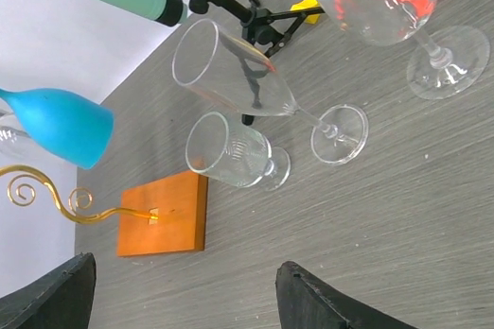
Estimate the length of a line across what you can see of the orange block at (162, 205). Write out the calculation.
Real size ≈ 11.8 cm
Edges: (162, 179), (162, 252)
Apparent size = 252 - 179 = 73 px
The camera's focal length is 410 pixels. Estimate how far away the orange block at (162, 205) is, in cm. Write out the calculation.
Depth = focal length × real size / apparent size = 410 × 11.8 / 73 = 66.3 cm
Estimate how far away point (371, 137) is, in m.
0.415
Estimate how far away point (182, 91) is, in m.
0.692
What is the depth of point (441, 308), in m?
0.341
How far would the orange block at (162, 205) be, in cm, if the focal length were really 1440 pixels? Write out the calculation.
Depth = focal length × real size / apparent size = 1440 × 11.8 / 73 = 232.8 cm
